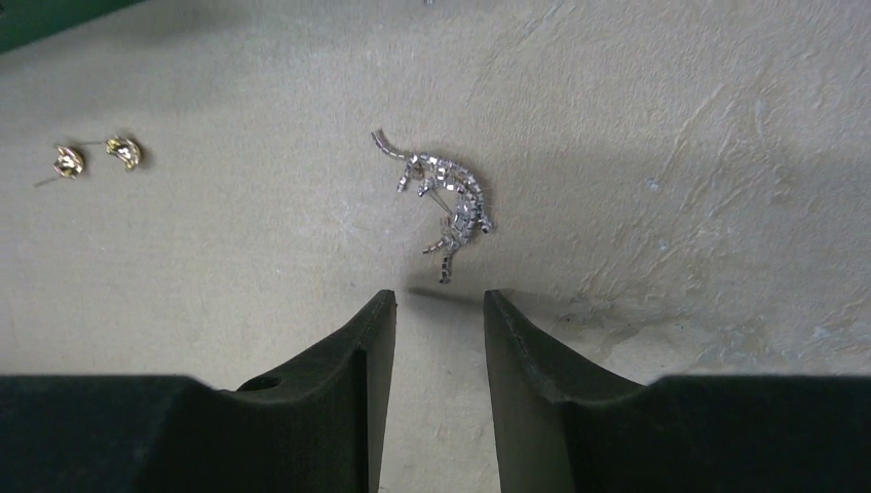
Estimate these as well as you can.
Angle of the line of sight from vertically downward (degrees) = 28 deg
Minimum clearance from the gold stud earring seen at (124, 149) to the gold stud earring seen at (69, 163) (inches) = 0.7 inches
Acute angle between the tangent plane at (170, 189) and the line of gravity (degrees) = 90 deg
